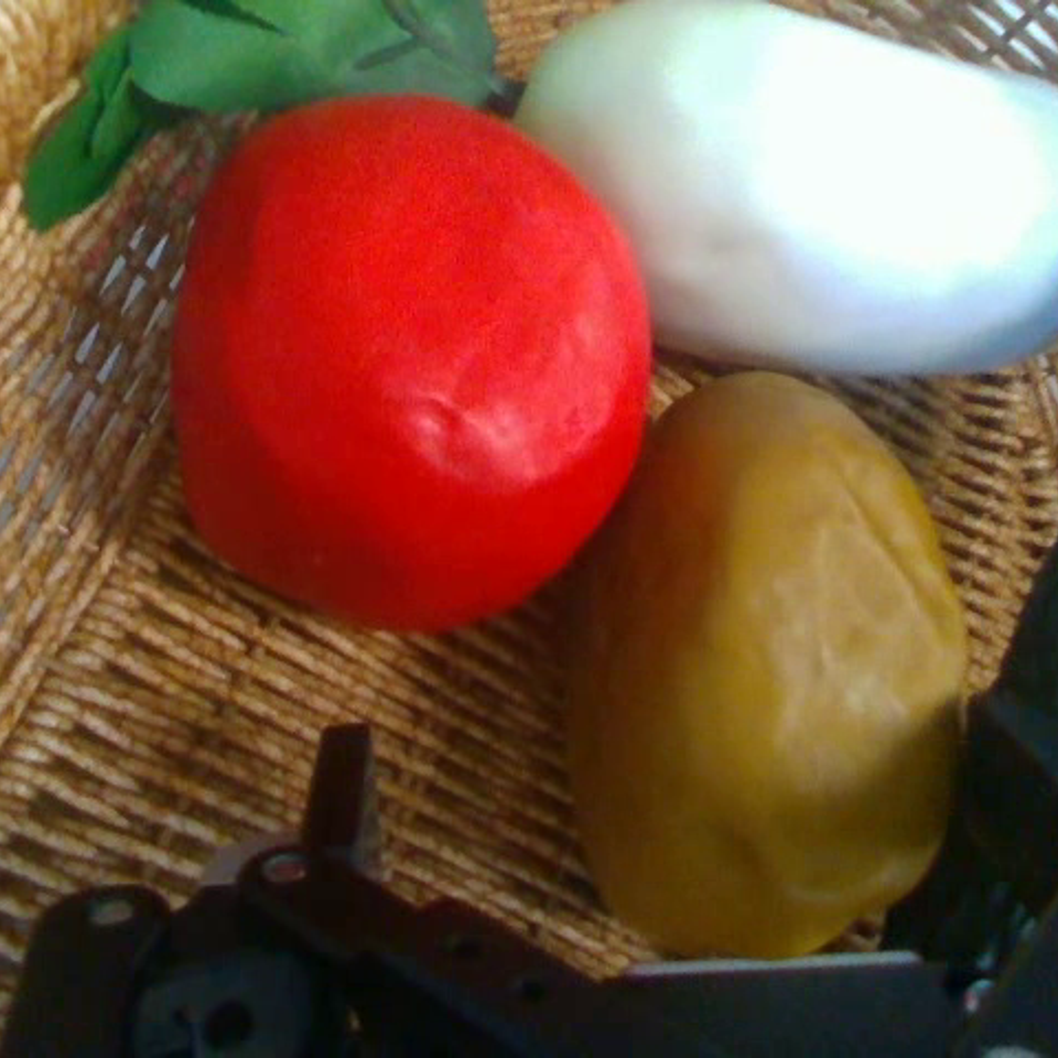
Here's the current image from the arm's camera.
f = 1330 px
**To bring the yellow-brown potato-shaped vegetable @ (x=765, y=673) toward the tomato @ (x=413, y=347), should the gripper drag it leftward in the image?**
Yes

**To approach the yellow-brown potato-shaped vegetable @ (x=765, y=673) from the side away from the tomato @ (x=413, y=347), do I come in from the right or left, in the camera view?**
Right

